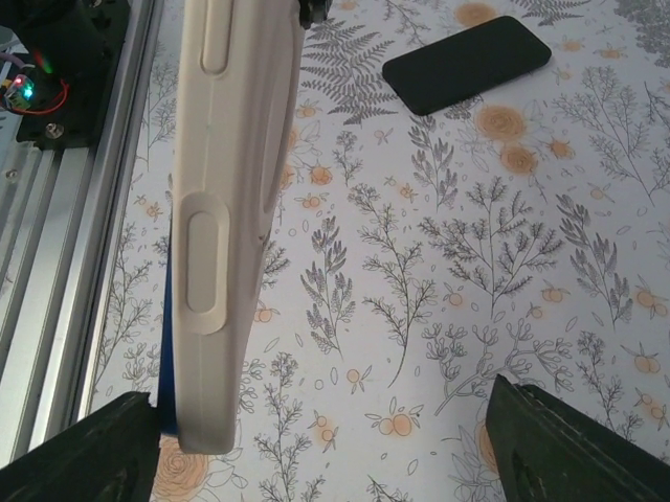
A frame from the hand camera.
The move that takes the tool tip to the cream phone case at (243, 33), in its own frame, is 1.4 centimetres to the left, 7.3 centimetres up and 0.1 centimetres forward.
